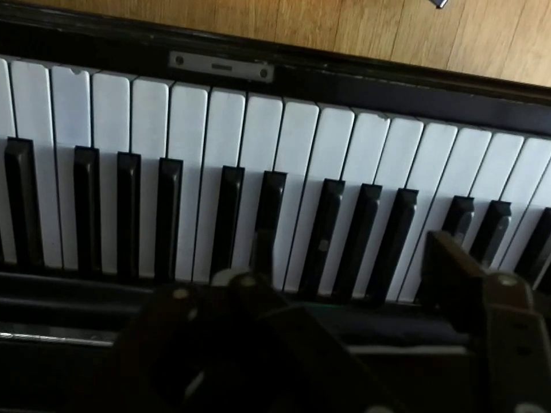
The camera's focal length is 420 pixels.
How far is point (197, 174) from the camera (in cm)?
28.5
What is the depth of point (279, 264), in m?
0.318
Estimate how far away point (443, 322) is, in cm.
32.8
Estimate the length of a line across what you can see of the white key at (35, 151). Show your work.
Real span: about 14.0 cm
Endpoints: (29, 62), (44, 262)
Apparent span = sqrt((44 - 29)^2 + (262 - 62)^2) = 201 px
